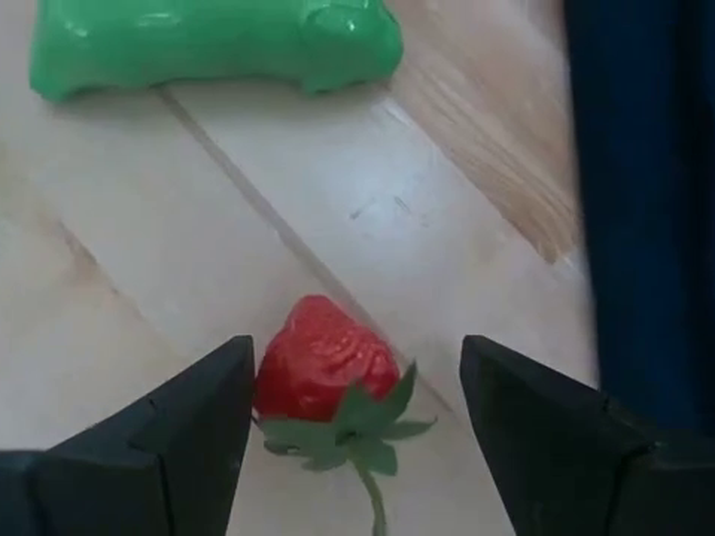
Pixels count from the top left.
Quick one: depth of the spot at (404,261)? (in centimeters) A rough figure will do. Reply in plain English.
The spot at (404,261) sits about 13 cm away.
distance from camera to the red strawberry at (322,362)? (in centimeters) A rough figure will do. Reply in plain English.
The camera is 10 cm from the red strawberry at (322,362).
Between the spot at (672,104) and the spot at (172,426), which is further from where the shot was taken? Reply in plain English.
The spot at (672,104) is more distant.
I'm trying to figure out if the spot at (160,401) or the spot at (569,143) is closer to the camera. Which? Reply in plain English.
Closer: the spot at (160,401)
Estimate depth: the spot at (440,372). (in centimeters) A rough figure will do. Reply in plain English.
The camera is 12 cm from the spot at (440,372).
need distance the spot at (672,104) to the red strawberry at (322,362)
(in centimeters) A rough figure will do. Reply in plain English.
Close to 11 cm.
what is distance of the spot at (493,215) to the camera
(in centimeters) A rough figure will do. Reply in plain English.
Estimated at 13 cm.
